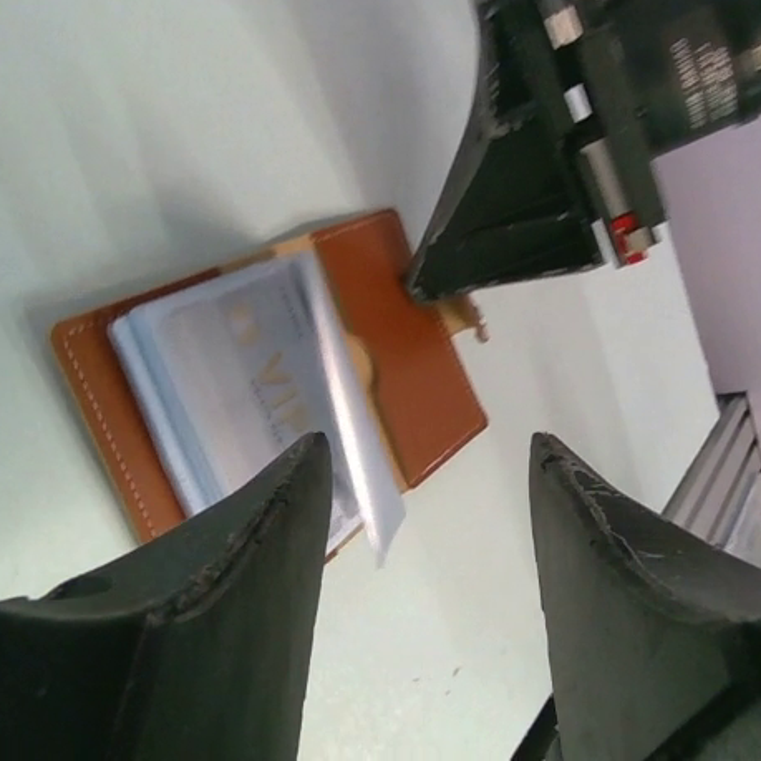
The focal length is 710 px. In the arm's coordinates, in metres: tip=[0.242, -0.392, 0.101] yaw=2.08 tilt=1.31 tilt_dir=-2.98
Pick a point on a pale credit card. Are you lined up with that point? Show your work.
Pale credit card: at (227, 355)
Spot straight below the gripper: (193, 479)
Offset right in the image ≈ 0.008 m
Offset up in the image ≈ 0.038 m
Image right, in the arm's axes = (cos(yaw), sin(yaw)) = (cos(2.08), sin(2.08)) = (-0.487, 0.873)
Image up, in the arm's axes = (-sin(yaw), cos(yaw)) = (-0.873, -0.487)
Move = offset right · image right + offset up · image up = 0.008 · (-0.487, 0.873) + 0.038 · (-0.873, -0.487) = (-0.037, -0.012) m
New position = tip + move = (0.242, -0.392) + (-0.037, -0.012) = (0.205, -0.404) m
Length of the move = √((-0.037)² + (-0.012)²) = 0.039 m
Lined up (within 0.02 m)? 0.039 ≥ 0.02, so no
